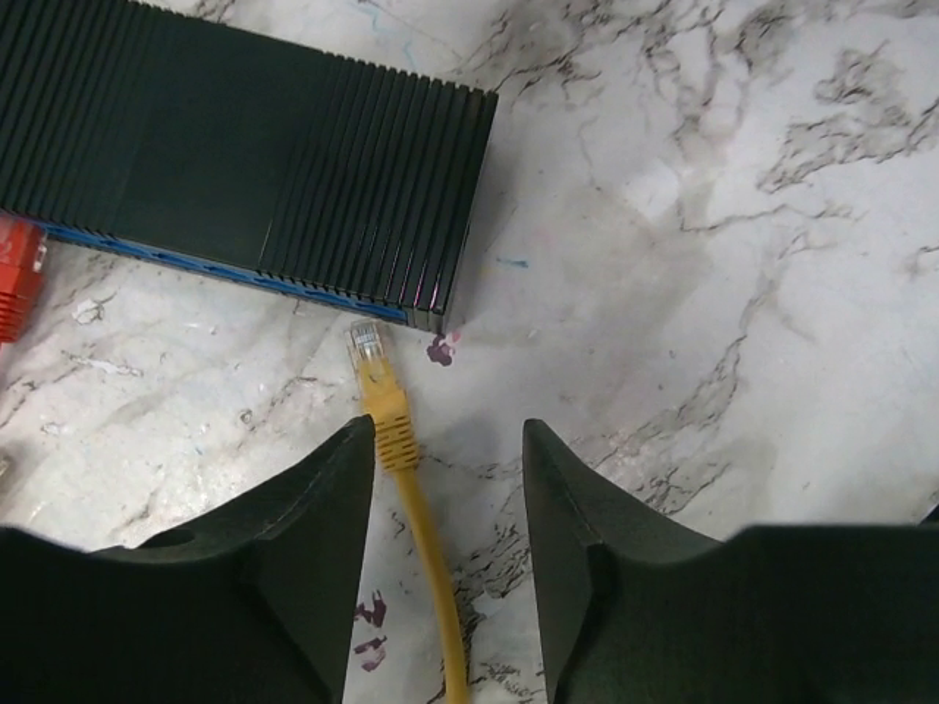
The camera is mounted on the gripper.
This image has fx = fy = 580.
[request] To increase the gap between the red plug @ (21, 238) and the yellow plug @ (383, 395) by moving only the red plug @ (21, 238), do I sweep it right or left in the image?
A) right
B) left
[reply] B
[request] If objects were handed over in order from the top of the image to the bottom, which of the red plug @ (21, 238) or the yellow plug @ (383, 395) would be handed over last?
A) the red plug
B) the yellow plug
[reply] B
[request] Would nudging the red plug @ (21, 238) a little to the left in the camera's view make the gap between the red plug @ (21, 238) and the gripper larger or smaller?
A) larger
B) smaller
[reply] A
